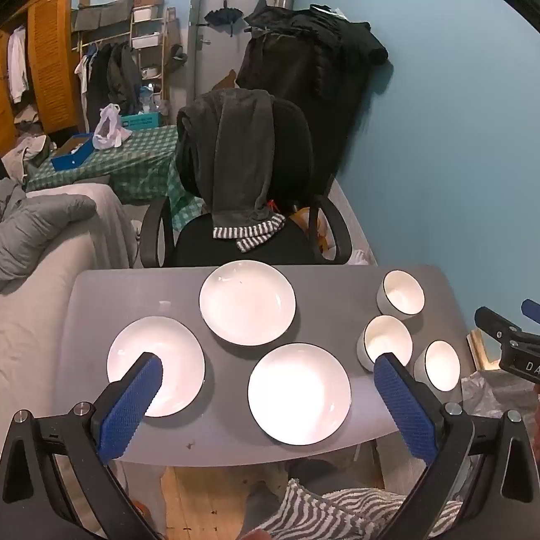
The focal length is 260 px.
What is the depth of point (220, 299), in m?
0.459
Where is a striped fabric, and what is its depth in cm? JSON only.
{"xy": [248, 237], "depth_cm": 83.8}
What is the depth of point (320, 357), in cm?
40.9
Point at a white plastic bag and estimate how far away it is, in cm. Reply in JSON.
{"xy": [110, 133], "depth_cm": 122.2}
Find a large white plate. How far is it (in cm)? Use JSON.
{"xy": [299, 391], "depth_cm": 39.2}
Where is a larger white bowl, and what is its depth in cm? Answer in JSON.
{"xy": [246, 298], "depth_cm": 46.9}
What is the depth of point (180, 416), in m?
0.351
